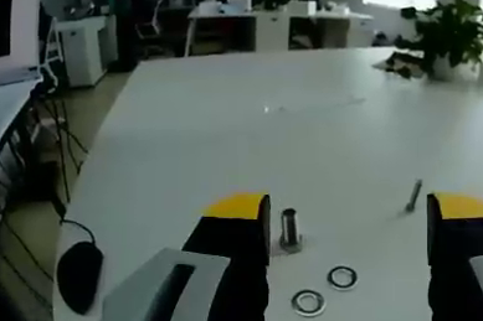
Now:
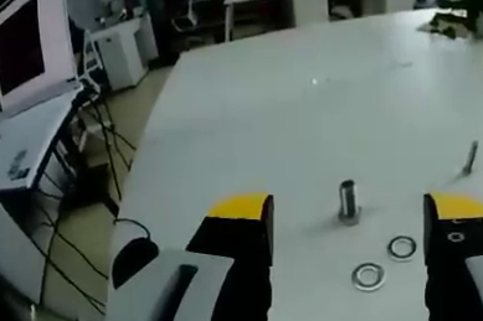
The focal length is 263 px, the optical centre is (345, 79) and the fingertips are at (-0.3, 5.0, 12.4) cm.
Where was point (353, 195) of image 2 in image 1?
[294, 223]
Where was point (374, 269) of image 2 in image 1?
[313, 296]
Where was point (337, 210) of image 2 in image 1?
[278, 236]
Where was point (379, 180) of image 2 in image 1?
[321, 212]
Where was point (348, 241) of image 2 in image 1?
[288, 267]
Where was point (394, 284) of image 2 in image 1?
[334, 311]
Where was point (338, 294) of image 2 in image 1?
[281, 317]
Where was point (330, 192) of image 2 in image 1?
[273, 219]
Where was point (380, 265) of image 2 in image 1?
[320, 293]
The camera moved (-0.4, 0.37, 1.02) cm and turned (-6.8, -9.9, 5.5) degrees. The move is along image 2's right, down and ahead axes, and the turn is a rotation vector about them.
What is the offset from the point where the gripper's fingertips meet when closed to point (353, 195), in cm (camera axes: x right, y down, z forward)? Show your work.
In image 1: (294, 223)
Lens distortion: too large to triangulate
Estimated depth ~ 27.8 cm
Right of the camera ~ 0.9 cm
Down from the camera ~ 13.1 cm
Offset = (right, down, depth) - fingertips = (0.9, 13.1, 27.8) - (-0.3, 5.0, 12.4) = (1.2, 8.1, 15.4) cm
Would closing now pinch that exact spot? no
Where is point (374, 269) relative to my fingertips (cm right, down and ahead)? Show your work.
In image 1: (313, 296)
Lens distortion: too large to triangulate
Estimated depth ~ 23.4 cm
Right of the camera ~ 3.2 cm
Down from the camera ~ 21.0 cm
Offset = (right, down, depth) - fingertips = (3.2, 21.0, 23.4) - (-0.3, 5.0, 12.4) = (3.5, 16.0, 11.0) cm
Would closing now pinch that exact spot? no
